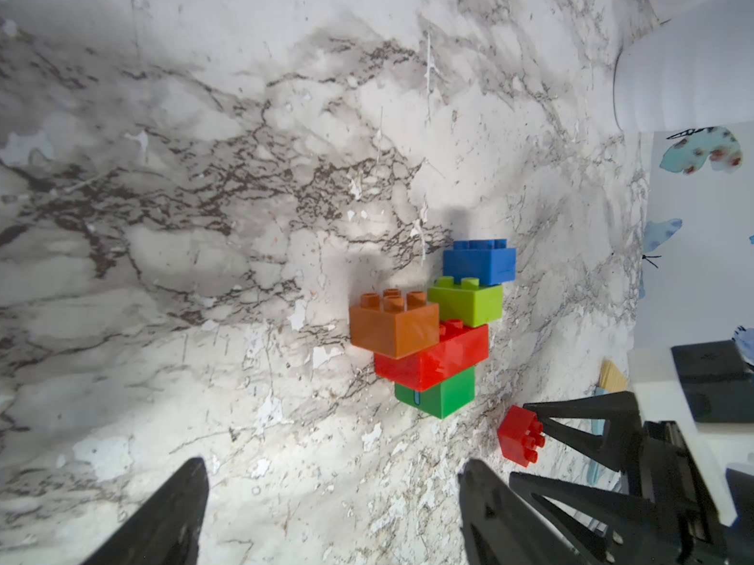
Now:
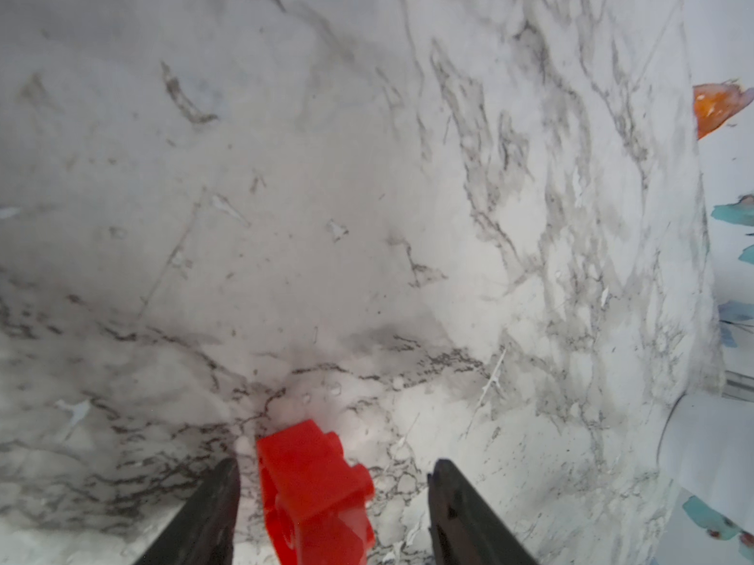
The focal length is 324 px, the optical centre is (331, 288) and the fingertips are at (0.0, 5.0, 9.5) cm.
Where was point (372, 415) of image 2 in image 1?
[345, 114]
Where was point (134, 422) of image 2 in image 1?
[181, 143]
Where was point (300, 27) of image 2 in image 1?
out of view
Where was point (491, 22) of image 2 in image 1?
out of view
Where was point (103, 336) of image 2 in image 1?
[125, 78]
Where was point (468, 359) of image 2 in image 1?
[400, 50]
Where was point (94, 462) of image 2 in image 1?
[173, 178]
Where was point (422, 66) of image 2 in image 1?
out of view
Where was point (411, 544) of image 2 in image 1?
[427, 220]
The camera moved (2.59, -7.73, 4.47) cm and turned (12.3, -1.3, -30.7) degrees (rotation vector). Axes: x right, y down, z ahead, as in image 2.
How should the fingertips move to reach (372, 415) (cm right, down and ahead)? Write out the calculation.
Match in image 1: (345, 114)
Lens distortion: small, but non-square pixels can throw off triangulation
Depth ≈ 12.7 cm
Right of the camera ≈ 1.6 cm
Down from the camera ≈ 4.6 cm
Offset = (right, down, depth) - fingertips = (1.6, 4.6, 12.7) - (0.0, 5.0, 9.5) = (1.6, -0.4, 3.2) cm
Would the fingertips close on that exact spot? no
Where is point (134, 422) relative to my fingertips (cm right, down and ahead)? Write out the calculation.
Match in image 1: (181, 143)
Lens distortion: small
Corrected for the turn = (181, 143) rotated by (-12.3, 1.3, 30.7) degrees = (271, 170)
Parallax in y = 170 - 422 = -252 px
Pixels from centre = 170 - 288 = -118 px
Depth = (focal length * move down - pixels from centre * move ahead) / parallax = (324 * (-7.73) - (-118) * 4.47) / (-252) = (-2504.52 - (-527.46)) / (-252) = -1977.06 / (-252) = 7.8 cm
Right of the camera ≈ -4.8 cm
Down from the camera ≈ 3.0 cm
Offset = (right, down, depth) - fingertips = (-4.8, 3.0, 7.8) - (0.0, 5.0, 9.5) = (-4.8, -2.0, -1.7) cm
Would the fingertips close on that exact spot? no
